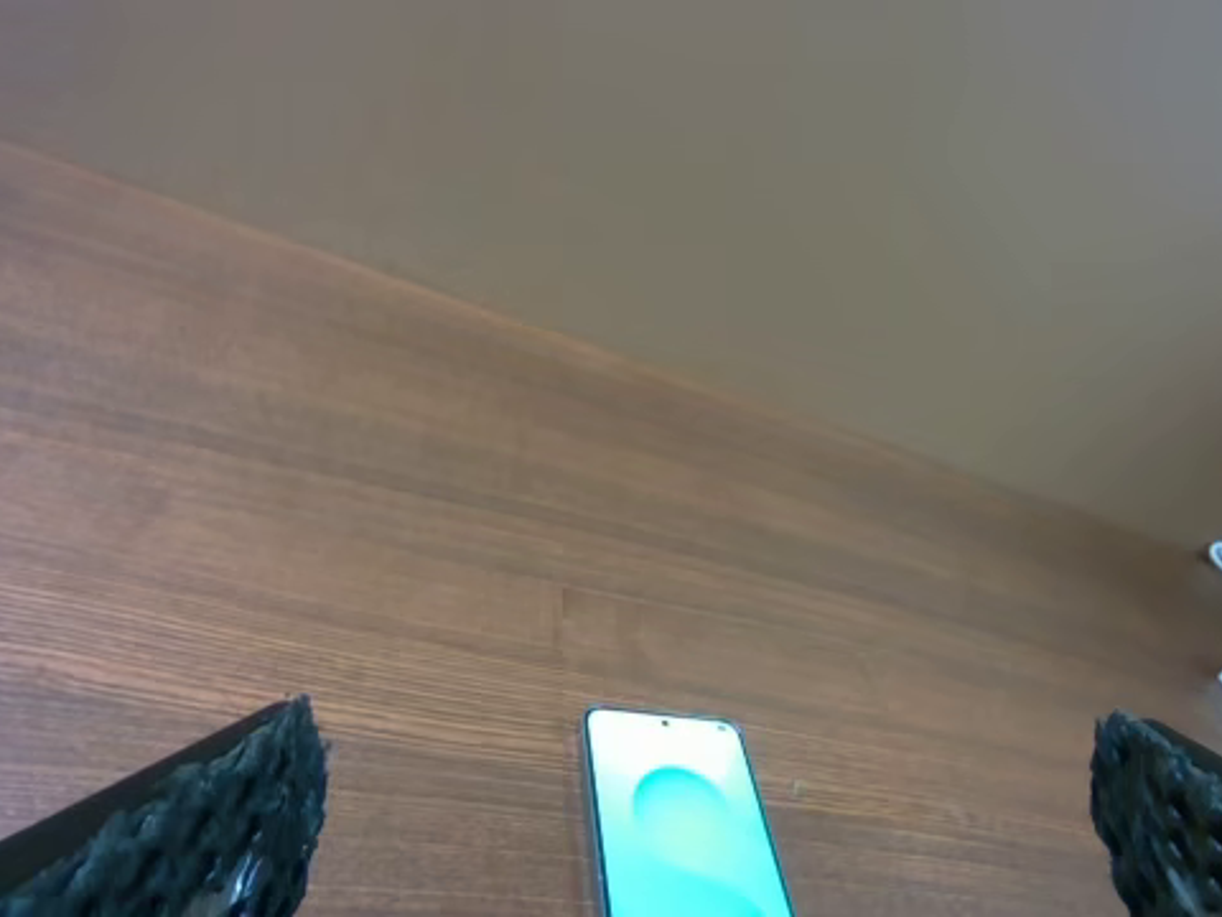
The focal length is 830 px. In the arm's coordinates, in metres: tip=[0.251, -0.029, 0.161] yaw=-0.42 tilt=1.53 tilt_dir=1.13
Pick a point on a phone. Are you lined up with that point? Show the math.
Phone: at (683, 844)
Spot straight below the gripper: below the image
Error right in the image ≈ 0.063 m
Error up in the image ≈ 0.124 m
Image right, in the arm's axes = (cos(yaw), sin(yaw)) = (cos(-0.42), sin(-0.42)) = (0.913, -0.408)
Image up, in the arm's axes = (-sin(yaw), cos(yaw)) = (0.408, 0.913)
Move = error right × image right + error up × image up = 0.063 × (0.913, -0.408) + 0.124 × (0.408, 0.913) = (0.108, 0.088) m
Target = tip + move = (0.251, -0.029) + (0.108, 0.088) = (0.359, 0.059) m
Distance to move = √(0.108² + 0.088²) = 0.139 m
Lined up (within 0.02 m)? 0.139 ≥ 0.02, so no
